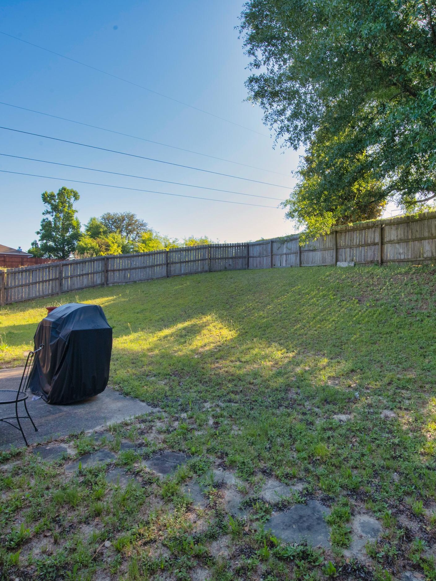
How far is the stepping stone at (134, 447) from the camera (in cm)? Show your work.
Edges: (120, 445), (146, 448)
Actual span ≈ 23.6 cm
Span in pixels = √((146 − 120)² + (448 − 445)²) = 26 px
Focal length ≈ 340 px
Depth = focal length × actual span ÷ span in pixels = 340 × 23.6 ÷ 26 = 308.6 cm
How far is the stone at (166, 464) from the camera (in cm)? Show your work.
Edges: (144, 464), (188, 457)
Actual span ≈ 36.4 cm
Span in pixels = √((188 − 144)² + (464 − 457)²) = 45 px
Depth = focal length × actual span ÷ span in pixels = 340 × 36.4 ÷ 45 = 275.0 cm
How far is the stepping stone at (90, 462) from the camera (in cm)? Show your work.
Edges: (64, 468), (114, 453)
Actual span ≈ 42.5 cm
Span in pixels = √((114 − 64)² + (468 − 453)²) = 52 px
Depth = focal length × actual span ÷ span in pixels = 340 × 42.5 ÷ 52 = 277.9 cm
